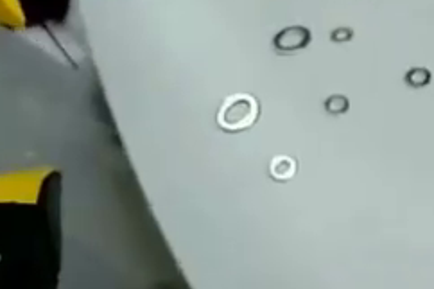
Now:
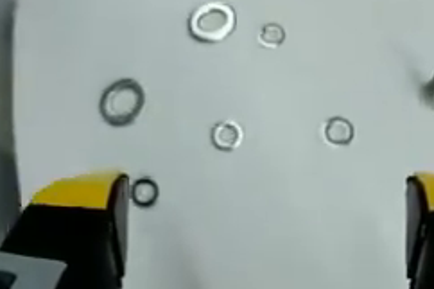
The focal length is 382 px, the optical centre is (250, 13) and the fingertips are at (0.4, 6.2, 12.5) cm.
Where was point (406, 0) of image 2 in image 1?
out of view
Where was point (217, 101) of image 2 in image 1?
[316, 87]
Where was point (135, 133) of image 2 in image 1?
[257, 129]
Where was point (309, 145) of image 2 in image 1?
[399, 93]
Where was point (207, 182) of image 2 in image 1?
[330, 143]
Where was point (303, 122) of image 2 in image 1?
[389, 80]
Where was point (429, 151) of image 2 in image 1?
out of view
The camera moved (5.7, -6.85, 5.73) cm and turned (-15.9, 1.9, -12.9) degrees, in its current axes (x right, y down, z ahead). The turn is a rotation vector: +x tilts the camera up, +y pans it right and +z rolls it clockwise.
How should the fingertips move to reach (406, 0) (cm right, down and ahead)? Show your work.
Match in image 1: out of view, so can't triangulate
Estimated depth ≈ 26.2 cm
Right of the camera ≈ 11.4 cm
Down from the camera ≈ -1.0 cm
From the fingertips = (right, down, depth) − fingertips = (11.4, -1.0, 26.2) − (0.4, 6.2, 12.5) = (11.0, -7.2, 13.7) cm
Would the fingertips close on that exact spot? no
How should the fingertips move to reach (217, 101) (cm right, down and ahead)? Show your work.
Match in image 1: (316, 87)
Lens distortion: small
Without the rotation = (316, 87) rotated by (15.9, -1.9, 12.9) degrees = (296, -8)
Parallax in y = -8 − 101 = -109 px
Pixels from centre = -8 − 13 = -21 px
Depth = (focal length × move down − pixels from centre × move ahead) ÷ parallax = (382 × (-6.85) − (-21) × 5.73) ÷ (-109) = (-2616.7 − (-120.33)) ÷ (-109) = -2496.37 ÷ (-109) = 22.9 cm
Right of the camera = (x − centre x) × depth ÷ focal length = (217 − 250) × 22.9 ÷ 382 = -2.0 cm
Down from the camera = (y − centre y) × depth ÷ focal length = (101 − 13) × 22.9 ÷ 382 = 5.3 cm
From the fingertips = (right, down, depth) − fingertips = (-2.0, 5.3, 22.9) − (0.4, 6.2, 12.5) = (-2.4, -0.9, 10.4) cm
Would the fingertips close on that exact spot? no
